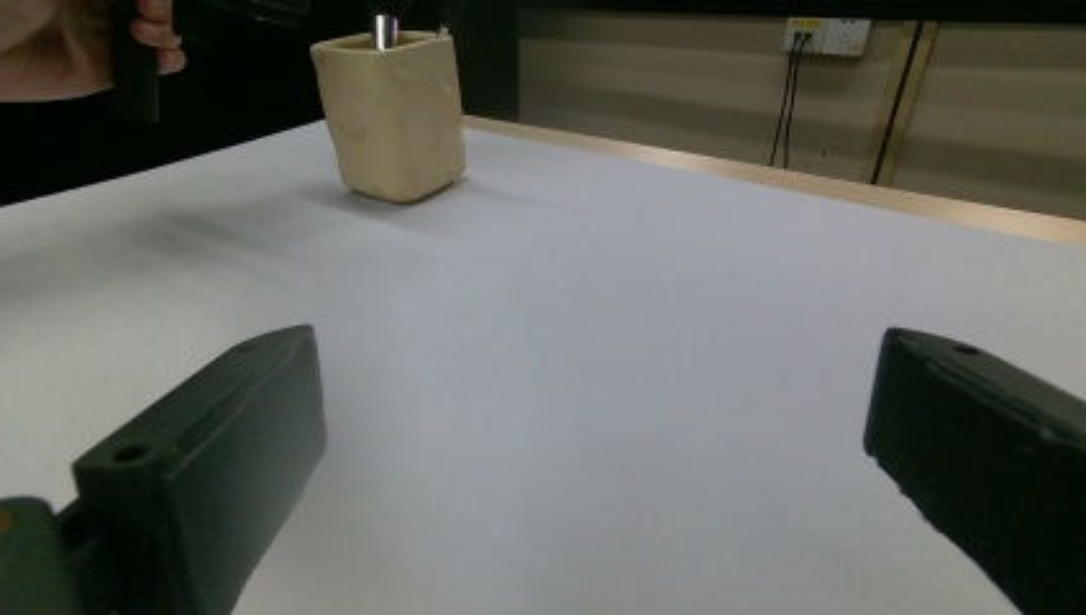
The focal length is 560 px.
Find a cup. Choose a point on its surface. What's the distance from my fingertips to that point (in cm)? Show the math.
Where the fingertips would meet: at (586, 339), depth ≈ 11.2 cm
Cup: at (390, 88), depth ≈ 36.9 cm
Ahead = object depth - fingertip depth = 36.9 - 11.2 = 25.7 cm
Right of the fingertips ≈ -11.0 cm
Down from the fingertips ≈ -15.2 cm
Total distance = sqrt(ahead^2 + right^2 + down^2) = sqrt(25.7^2 + (-11.0)^2 + (-15.2)^2) = 31.8 cm
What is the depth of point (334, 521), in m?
0.19
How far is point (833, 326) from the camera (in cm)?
27.0
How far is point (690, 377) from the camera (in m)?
0.24
